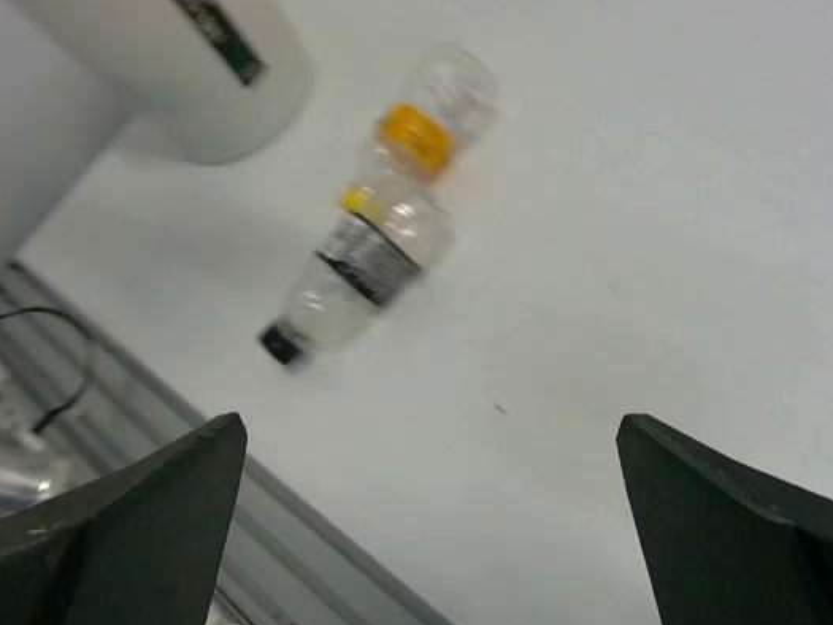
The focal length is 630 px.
### Judging by the image, how wide do you think the bottle near x=378, y=248 is? (Unit: cm) Digits only.
5.7

### How long is the bottle near x=378, y=248 physically? (Unit: cm) Digits only.
15.1

### Could you work out the distance between the black cap near x=276, y=338 and the bottle near x=378, y=248? (Unit: cm) Digits only.
9.2

